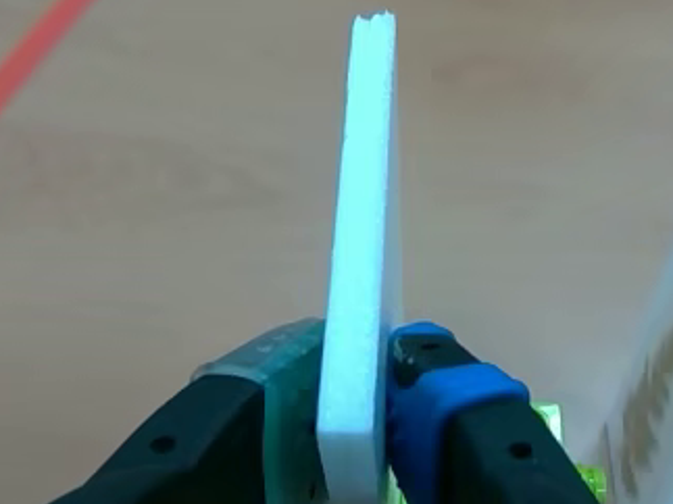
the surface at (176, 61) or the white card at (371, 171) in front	The white card at (371, 171).
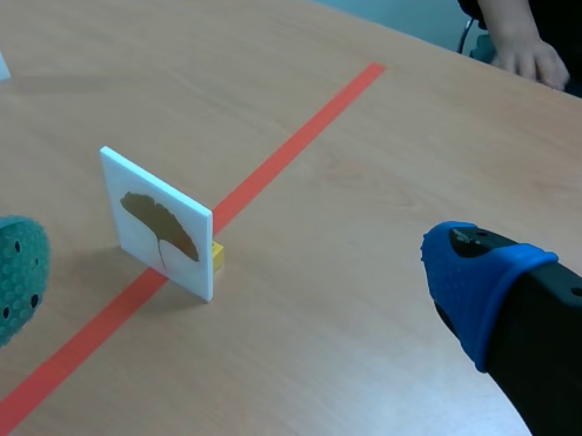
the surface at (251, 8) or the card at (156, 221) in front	The card at (156, 221).
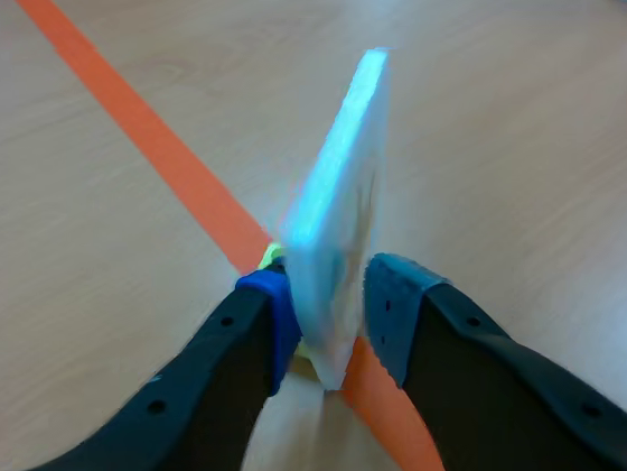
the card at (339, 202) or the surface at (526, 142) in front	The card at (339, 202).
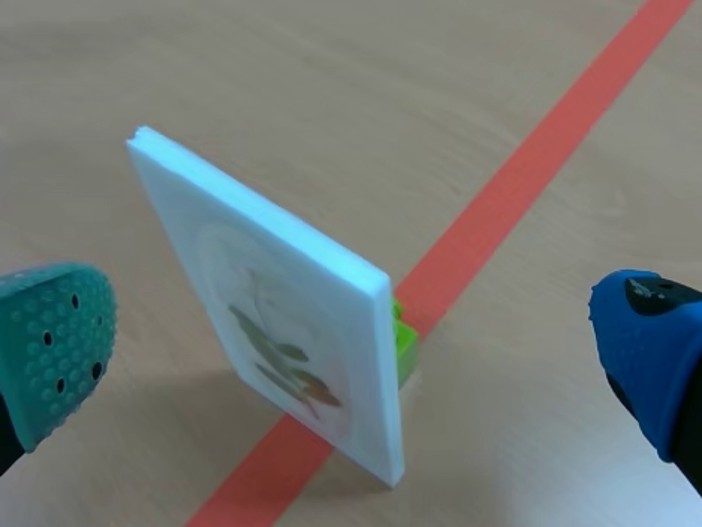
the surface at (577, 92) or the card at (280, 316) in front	The card at (280, 316).
